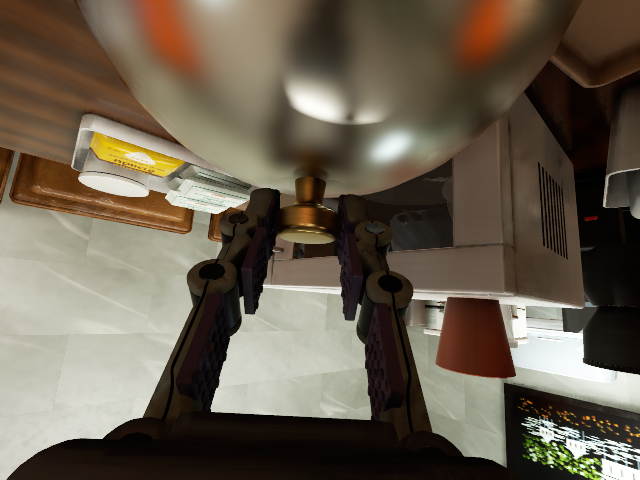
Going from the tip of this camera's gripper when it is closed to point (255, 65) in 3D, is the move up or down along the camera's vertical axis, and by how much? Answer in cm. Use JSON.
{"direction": "up", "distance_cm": 5.0}

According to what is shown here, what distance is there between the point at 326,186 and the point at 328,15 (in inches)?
2.94

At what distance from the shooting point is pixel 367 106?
10.4cm

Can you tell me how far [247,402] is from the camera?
72.40 inches

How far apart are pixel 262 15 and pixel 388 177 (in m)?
0.087

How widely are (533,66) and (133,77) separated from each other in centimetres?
15.7

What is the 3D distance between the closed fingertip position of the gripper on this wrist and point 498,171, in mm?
229

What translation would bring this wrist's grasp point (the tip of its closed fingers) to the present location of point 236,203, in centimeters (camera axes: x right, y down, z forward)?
(-19.1, -8.2, 59.0)

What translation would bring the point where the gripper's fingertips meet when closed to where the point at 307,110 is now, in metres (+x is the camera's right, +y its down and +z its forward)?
(0.002, -0.040, -0.035)

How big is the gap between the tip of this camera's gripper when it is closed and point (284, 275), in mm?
376

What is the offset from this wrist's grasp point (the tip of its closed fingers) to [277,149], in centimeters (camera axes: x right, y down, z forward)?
(-1.1, -3.2, -1.7)

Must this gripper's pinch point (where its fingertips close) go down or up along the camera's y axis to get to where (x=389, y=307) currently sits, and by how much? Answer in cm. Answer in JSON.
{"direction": "down", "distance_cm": 2.4}

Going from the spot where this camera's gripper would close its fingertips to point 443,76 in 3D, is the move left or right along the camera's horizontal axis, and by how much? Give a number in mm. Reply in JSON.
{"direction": "right", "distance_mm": 46}

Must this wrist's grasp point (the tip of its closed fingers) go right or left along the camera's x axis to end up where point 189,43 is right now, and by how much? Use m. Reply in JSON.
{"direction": "left", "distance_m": 0.034}

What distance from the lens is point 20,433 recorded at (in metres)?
1.209

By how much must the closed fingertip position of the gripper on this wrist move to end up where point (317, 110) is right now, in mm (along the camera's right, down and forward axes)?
(5, -40, -35)

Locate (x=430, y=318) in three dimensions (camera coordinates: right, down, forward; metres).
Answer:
(0.383, 0.272, 1.071)

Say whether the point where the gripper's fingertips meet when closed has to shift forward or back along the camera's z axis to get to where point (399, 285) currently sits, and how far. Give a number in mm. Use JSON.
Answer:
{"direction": "back", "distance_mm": 44}

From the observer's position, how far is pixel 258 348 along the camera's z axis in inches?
75.55

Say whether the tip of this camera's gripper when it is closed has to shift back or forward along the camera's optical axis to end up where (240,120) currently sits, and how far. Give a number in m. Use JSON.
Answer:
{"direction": "back", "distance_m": 0.026}
